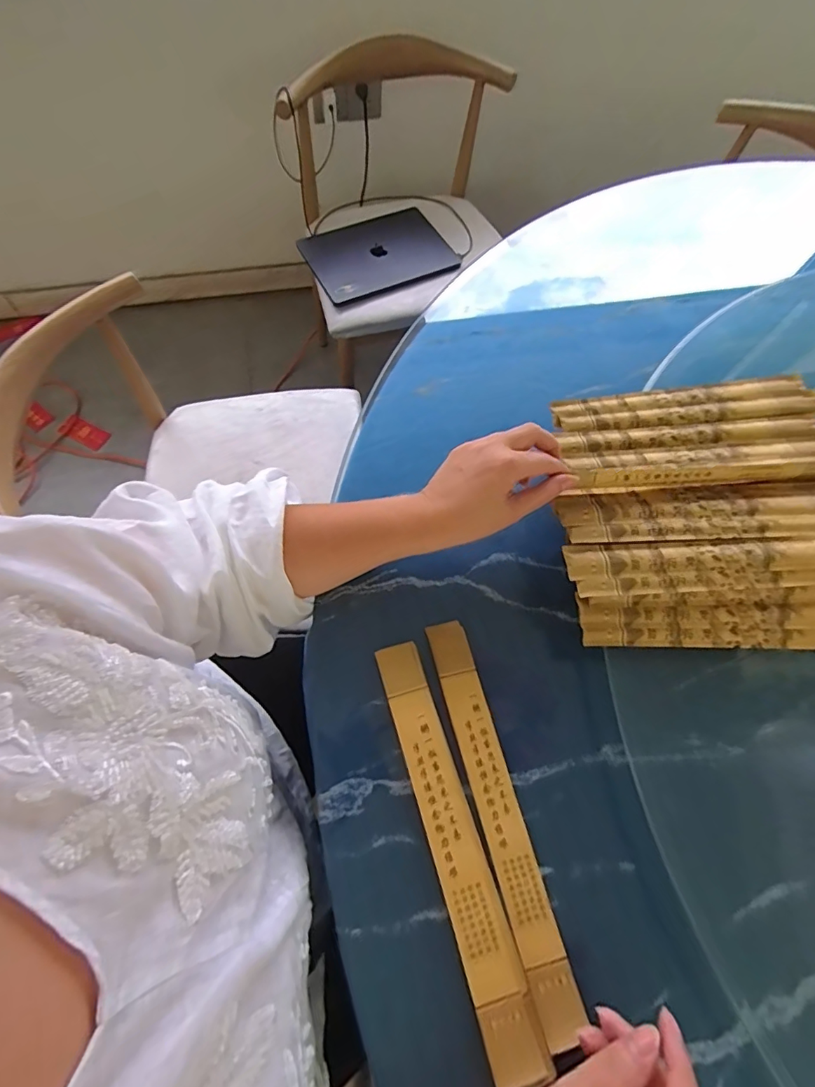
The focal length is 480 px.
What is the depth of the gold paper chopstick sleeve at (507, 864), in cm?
36.4
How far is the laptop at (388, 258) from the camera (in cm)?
111.4
